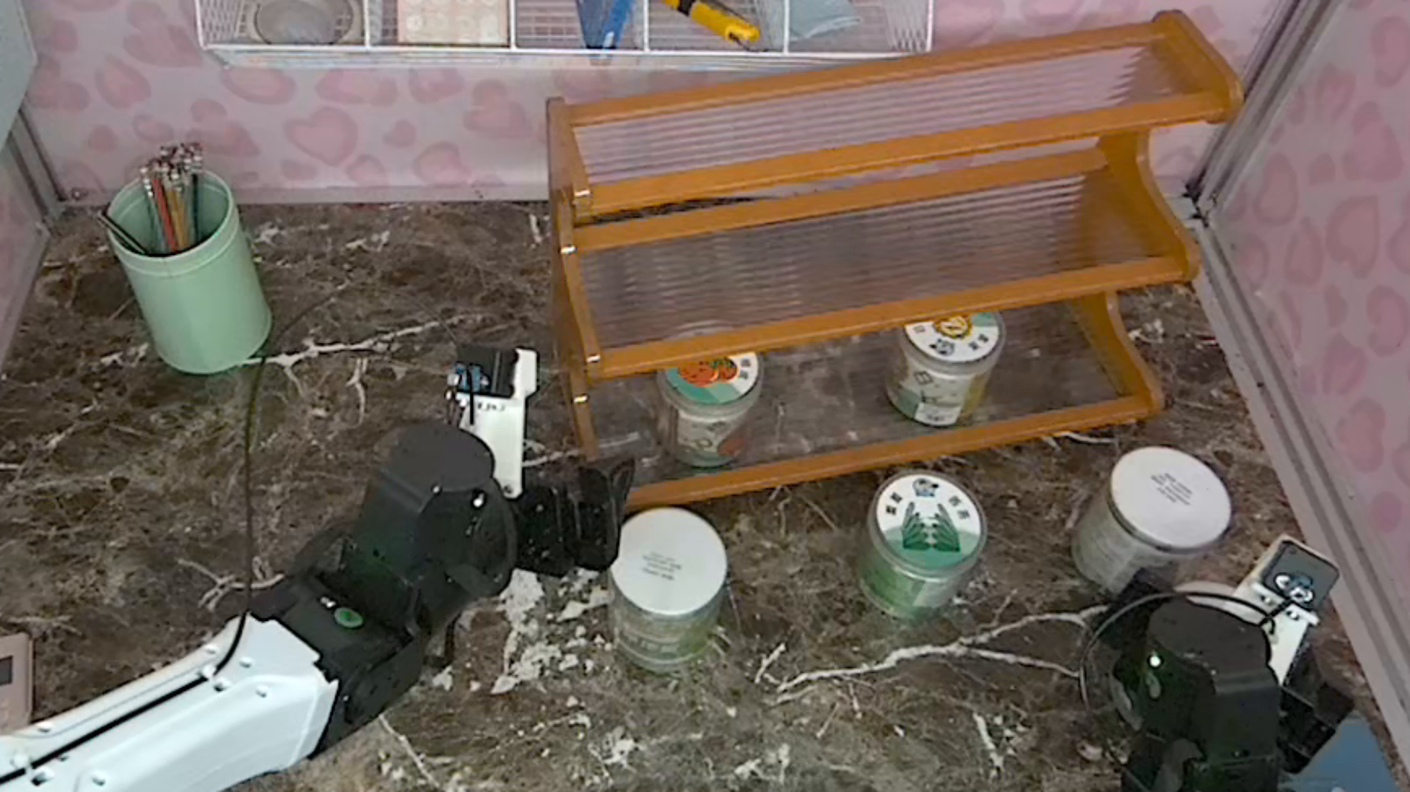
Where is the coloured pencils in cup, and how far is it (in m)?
(171, 184), 1.003 m
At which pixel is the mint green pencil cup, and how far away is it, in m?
(202, 306), 1.035 m
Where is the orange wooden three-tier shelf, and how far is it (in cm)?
(839, 267), 113.7 cm
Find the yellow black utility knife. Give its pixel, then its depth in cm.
(719, 18), 96.5 cm
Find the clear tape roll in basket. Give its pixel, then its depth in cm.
(285, 15), 98.3 cm
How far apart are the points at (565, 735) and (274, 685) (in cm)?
37.0
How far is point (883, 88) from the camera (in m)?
0.89
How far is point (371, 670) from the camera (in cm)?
62.0
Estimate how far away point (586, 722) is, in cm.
89.1
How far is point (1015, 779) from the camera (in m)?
0.86
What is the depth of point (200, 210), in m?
1.04
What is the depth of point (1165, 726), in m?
0.67
